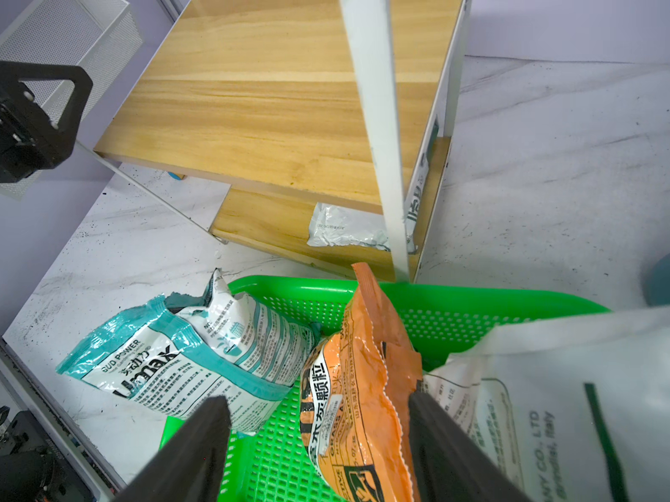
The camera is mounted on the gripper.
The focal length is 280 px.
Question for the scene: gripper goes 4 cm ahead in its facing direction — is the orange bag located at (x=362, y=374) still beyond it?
yes

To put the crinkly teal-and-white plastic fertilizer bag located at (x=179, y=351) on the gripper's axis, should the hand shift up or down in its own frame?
Shift down.

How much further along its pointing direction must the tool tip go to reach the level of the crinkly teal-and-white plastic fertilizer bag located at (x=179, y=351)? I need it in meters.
Estimated 0.086 m.

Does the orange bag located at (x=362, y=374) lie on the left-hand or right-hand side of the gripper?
Confirmed: right.

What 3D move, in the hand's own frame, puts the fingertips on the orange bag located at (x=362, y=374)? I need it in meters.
The gripper should go 0.030 m right, 0.059 m down and 0.066 m forward.

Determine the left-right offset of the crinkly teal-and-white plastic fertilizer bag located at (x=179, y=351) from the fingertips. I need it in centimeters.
Around 9.6 cm left.

